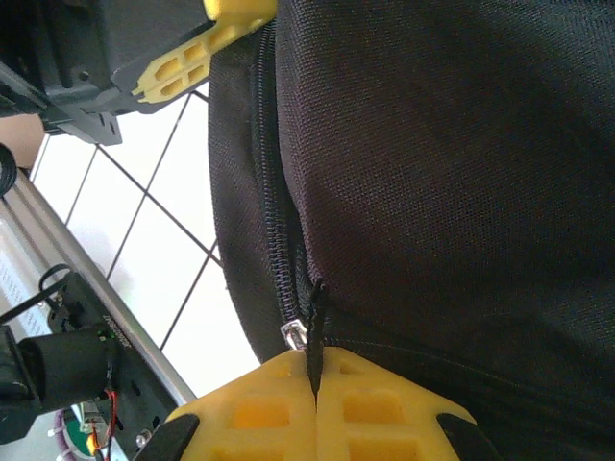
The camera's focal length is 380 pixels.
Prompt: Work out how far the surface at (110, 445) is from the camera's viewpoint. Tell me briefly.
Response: Maybe 325 mm.

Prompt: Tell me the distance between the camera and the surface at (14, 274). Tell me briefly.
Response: Close to 463 mm.

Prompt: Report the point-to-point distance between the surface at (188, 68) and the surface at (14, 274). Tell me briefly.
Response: It comes to 468 mm.

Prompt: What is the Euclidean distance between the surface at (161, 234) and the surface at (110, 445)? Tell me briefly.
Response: About 187 mm.

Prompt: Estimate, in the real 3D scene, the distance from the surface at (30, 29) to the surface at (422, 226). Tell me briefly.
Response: approx 126 mm

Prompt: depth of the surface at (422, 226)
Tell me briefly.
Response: I'd say 96 mm.

